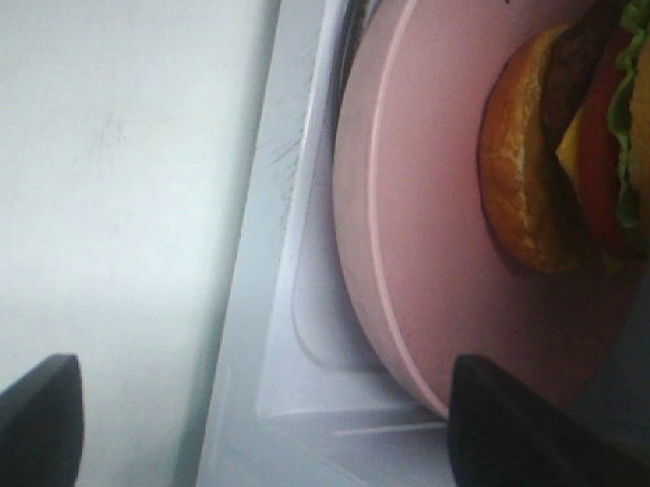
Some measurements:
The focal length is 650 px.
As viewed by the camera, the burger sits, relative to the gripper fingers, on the right.
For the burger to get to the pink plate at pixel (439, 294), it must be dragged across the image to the left.
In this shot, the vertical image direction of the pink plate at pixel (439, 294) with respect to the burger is down.
